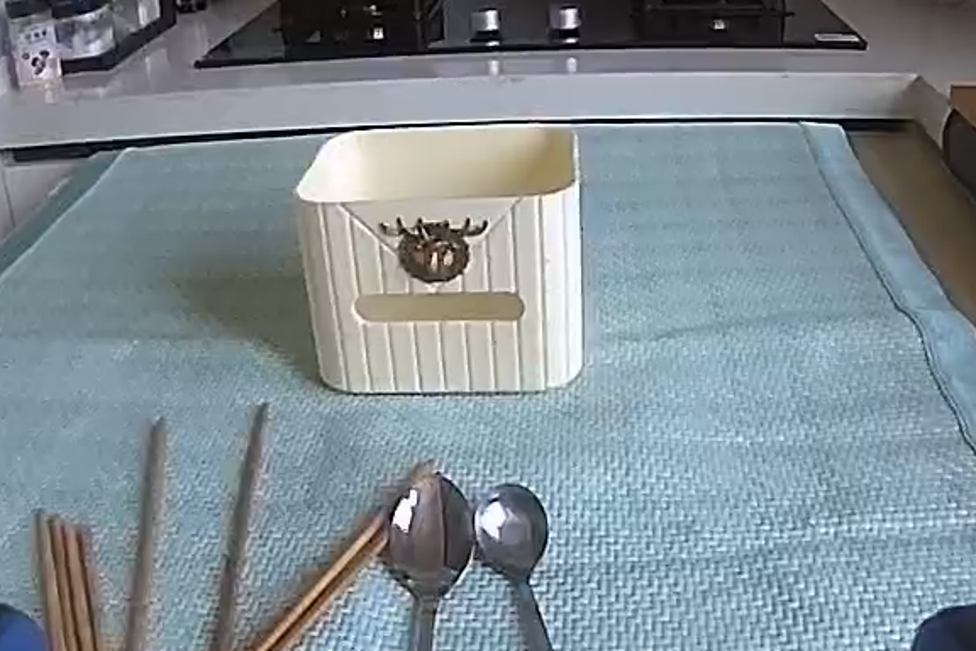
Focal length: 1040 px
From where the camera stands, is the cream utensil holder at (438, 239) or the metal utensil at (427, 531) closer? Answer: The metal utensil.
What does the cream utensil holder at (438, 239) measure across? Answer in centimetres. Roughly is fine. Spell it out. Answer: Sixteen centimetres.
